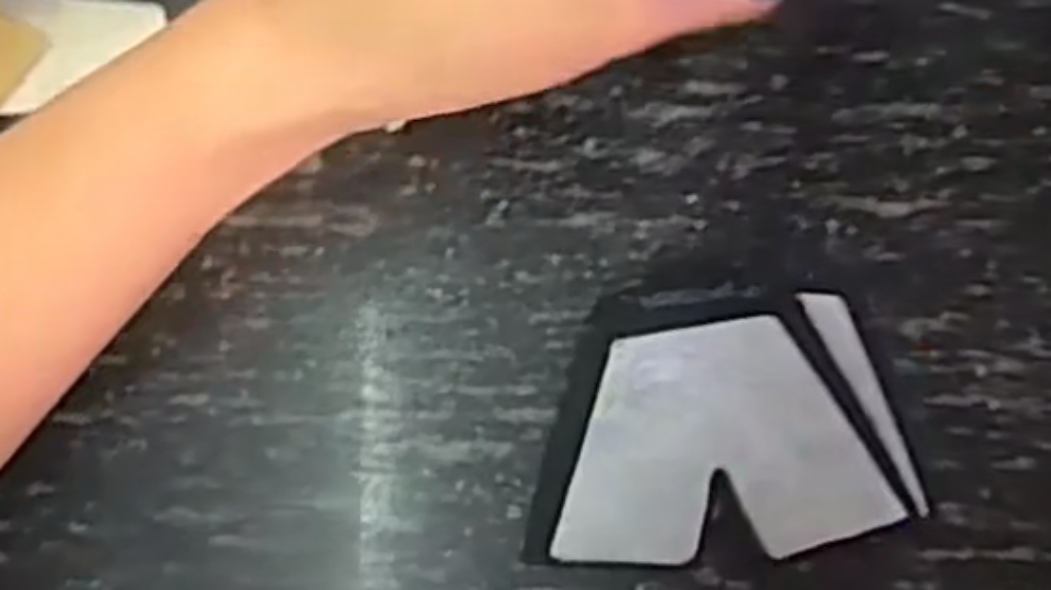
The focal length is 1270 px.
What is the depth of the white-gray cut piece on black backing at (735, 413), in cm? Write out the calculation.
Endpoints: (556, 507), (927, 507)
Real size ≈ 9.3 cm
Apparent size = 927 - 556 = 371 px
Distance = focal length * real size / apparent size = 1270 * 9.3 / 371 = 31.8 cm
